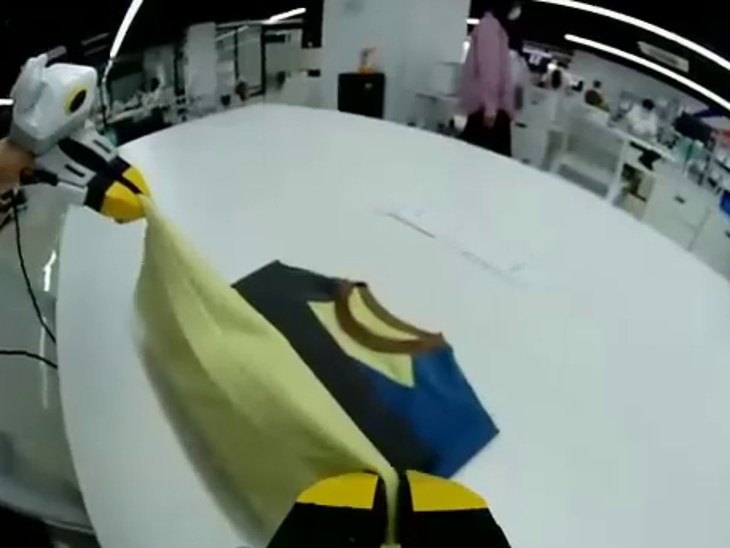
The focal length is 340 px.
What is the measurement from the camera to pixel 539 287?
43.4 cm

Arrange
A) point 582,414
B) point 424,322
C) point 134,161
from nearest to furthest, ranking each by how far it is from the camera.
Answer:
point 582,414 < point 424,322 < point 134,161

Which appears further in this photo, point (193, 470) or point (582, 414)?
point (582, 414)

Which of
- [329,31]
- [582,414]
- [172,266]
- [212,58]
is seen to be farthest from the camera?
[212,58]

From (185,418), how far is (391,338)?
0.223m

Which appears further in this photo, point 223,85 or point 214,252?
point 223,85

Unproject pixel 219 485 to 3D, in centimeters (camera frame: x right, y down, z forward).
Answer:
(-12.2, 16.5, 21.6)

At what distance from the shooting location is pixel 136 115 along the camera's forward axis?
12.338 ft

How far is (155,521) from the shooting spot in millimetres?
179

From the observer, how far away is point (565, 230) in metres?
0.588

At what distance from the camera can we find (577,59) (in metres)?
4.375

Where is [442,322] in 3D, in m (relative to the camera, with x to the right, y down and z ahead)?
(0.088, 0.055, 0.374)

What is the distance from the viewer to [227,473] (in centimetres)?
22.5

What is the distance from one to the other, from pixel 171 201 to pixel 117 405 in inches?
20.47

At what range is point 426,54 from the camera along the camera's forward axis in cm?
260.0

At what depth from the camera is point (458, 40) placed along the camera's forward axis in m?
2.736

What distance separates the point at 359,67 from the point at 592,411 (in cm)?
311.0

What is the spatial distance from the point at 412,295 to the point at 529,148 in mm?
2170

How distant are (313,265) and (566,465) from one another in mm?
386

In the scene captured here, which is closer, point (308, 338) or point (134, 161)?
point (308, 338)

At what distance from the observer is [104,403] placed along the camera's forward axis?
26.3 centimetres

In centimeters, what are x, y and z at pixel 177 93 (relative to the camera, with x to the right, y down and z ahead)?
(-287.0, -286.2, 408.1)

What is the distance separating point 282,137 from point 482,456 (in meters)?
1.066
